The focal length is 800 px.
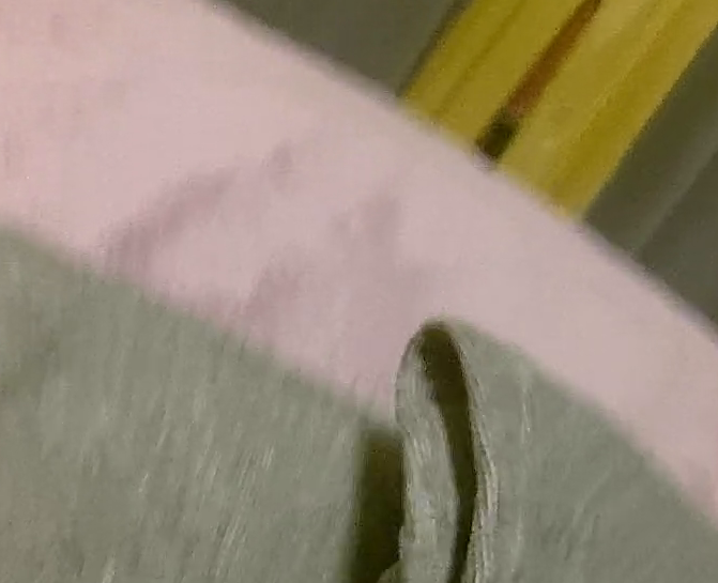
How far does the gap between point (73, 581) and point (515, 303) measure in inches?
9.45

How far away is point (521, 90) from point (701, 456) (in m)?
0.833

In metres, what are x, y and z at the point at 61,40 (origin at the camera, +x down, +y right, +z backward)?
(-0.110, -0.126, -0.316)

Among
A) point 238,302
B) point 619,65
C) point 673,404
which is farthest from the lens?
point 619,65

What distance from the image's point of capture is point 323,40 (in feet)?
3.647

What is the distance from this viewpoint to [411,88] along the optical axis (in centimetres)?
111.6

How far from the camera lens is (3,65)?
0.282 m

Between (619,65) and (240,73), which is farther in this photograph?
(619,65)

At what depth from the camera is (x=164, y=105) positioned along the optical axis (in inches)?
12.40

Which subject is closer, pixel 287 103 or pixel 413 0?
pixel 287 103

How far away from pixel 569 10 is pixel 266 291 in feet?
2.907

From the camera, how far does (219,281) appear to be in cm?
25.0

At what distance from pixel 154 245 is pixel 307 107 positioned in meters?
0.155

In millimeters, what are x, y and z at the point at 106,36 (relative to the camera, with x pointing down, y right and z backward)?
(-115, -112, -335)

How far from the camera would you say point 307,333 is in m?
0.253

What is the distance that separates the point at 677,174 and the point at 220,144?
95.5 centimetres

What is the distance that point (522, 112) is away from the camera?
1089mm

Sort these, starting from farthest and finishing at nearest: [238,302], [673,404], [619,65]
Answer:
[619,65] > [673,404] > [238,302]

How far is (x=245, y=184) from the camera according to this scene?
0.298 metres

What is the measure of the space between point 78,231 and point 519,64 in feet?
3.010

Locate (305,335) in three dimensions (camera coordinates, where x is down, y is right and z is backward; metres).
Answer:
(0.013, -0.017, -0.251)

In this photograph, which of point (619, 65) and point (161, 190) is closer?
point (161, 190)

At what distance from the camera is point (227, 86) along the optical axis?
355mm
